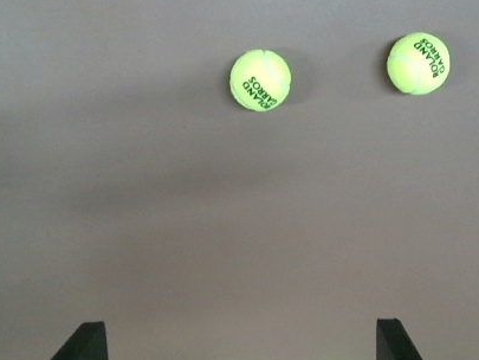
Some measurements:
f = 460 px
To land the fingertips on the tennis ball at 260,76, translate the gripper 0.1 inches to the right, 4.4 inches up and 13.4 inches forward.
